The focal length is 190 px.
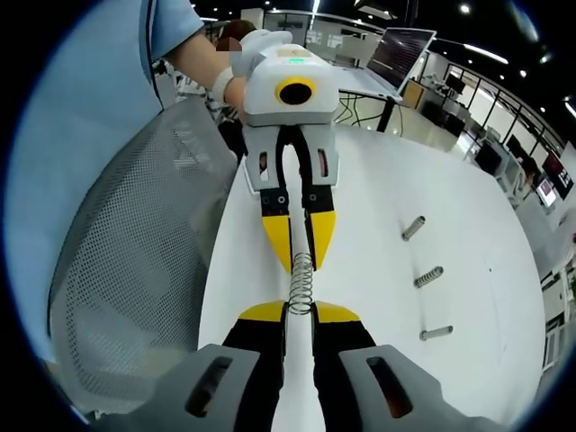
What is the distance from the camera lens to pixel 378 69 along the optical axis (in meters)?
0.44

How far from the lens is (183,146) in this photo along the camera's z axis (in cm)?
23.9

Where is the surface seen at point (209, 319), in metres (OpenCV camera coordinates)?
(-0.106, 0.121, 0.195)

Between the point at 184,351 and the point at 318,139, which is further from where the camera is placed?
the point at 184,351

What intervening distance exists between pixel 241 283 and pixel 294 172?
22.8 centimetres

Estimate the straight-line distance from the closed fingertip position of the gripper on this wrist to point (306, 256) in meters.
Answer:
0.04

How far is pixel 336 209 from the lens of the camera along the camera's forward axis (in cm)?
31.5

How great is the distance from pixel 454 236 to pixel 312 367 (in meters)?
0.38

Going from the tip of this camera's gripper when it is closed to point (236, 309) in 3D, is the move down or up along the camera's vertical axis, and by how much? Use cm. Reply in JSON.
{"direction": "down", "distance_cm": 4.7}

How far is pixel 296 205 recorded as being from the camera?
0.31 m

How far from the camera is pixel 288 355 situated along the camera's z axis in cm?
18.0

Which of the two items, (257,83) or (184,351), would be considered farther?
(184,351)

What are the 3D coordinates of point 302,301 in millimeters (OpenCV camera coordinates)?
(5, 56, 125)

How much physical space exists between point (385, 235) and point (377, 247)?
1.21 inches

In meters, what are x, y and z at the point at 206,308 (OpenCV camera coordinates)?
(-0.111, 0.110, 0.203)

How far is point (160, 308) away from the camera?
0.18 metres

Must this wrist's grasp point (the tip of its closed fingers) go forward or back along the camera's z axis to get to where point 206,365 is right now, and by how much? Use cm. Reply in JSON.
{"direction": "back", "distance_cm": 8.1}

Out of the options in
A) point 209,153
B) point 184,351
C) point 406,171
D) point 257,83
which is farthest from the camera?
point 406,171

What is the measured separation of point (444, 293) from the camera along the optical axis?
0.23 metres

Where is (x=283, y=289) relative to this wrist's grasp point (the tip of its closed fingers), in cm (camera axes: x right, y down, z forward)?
(-1.9, 2.5, 10.4)

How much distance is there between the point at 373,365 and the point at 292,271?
102 millimetres

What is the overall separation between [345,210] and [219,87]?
0.27 meters

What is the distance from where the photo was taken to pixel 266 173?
0.494 ft

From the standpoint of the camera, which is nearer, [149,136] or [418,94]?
[149,136]

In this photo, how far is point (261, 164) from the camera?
15.1 centimetres

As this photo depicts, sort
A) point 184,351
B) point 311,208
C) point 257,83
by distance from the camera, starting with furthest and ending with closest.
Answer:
point 184,351
point 311,208
point 257,83

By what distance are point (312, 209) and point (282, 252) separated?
0.134 feet
